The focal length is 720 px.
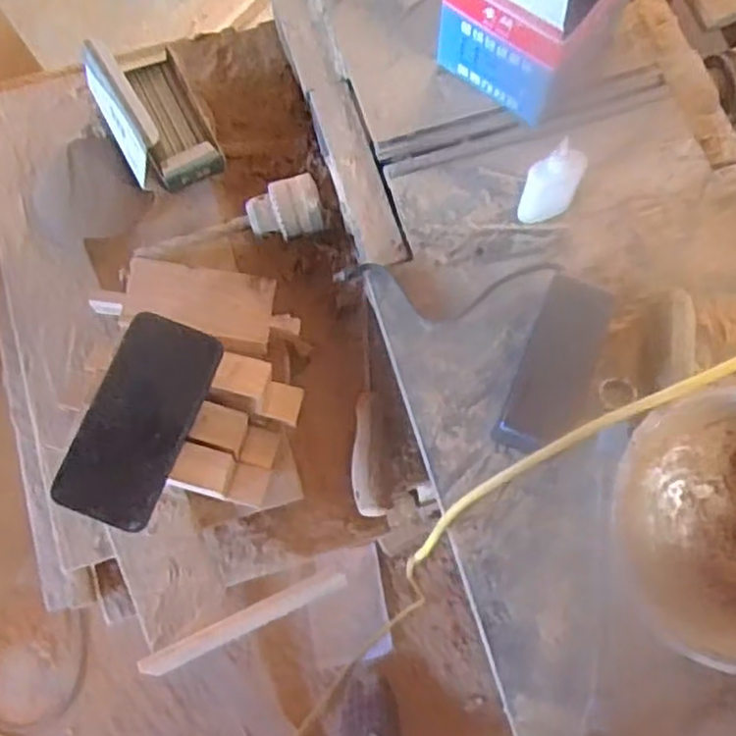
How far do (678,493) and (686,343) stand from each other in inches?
4.30

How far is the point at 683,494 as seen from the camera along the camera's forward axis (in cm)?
51.0

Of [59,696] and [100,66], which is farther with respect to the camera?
[59,696]

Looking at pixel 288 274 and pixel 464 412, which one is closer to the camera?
pixel 464 412

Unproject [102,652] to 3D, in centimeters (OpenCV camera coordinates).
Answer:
(-42.1, 45.1, 114.2)

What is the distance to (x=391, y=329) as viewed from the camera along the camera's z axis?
0.575m

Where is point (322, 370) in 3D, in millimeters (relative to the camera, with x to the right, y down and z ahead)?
(-42, 2, 661)

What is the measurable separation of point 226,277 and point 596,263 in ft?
0.998

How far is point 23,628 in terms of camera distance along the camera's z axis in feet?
3.795

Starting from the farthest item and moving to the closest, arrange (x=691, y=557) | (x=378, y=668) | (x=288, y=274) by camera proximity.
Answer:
(x=378, y=668) > (x=288, y=274) > (x=691, y=557)

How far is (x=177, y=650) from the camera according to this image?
54.4cm

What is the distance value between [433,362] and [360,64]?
282mm

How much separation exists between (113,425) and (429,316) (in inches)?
9.98

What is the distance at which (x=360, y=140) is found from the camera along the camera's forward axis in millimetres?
624

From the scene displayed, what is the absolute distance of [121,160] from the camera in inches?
25.81

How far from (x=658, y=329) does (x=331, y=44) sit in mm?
380

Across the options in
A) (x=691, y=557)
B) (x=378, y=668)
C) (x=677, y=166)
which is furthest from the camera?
(x=378, y=668)

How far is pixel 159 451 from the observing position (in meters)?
0.527

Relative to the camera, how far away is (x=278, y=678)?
3.751ft

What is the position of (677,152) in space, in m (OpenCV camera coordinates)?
(0.257, -0.179, 0.597)

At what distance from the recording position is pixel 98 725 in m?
1.132

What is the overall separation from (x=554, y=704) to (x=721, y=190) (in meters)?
0.418

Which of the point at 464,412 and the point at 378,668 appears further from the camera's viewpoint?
the point at 378,668
